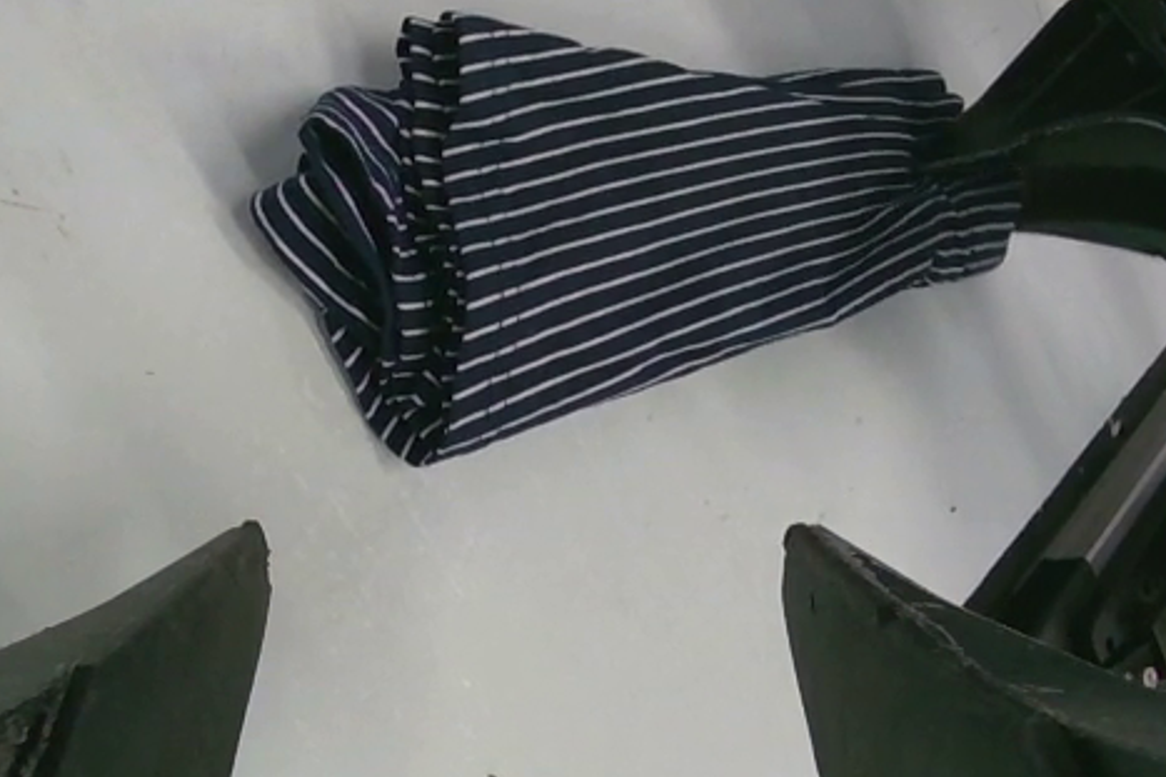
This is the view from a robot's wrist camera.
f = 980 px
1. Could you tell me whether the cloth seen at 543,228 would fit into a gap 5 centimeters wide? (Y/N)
N.
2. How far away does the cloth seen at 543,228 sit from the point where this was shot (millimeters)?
254
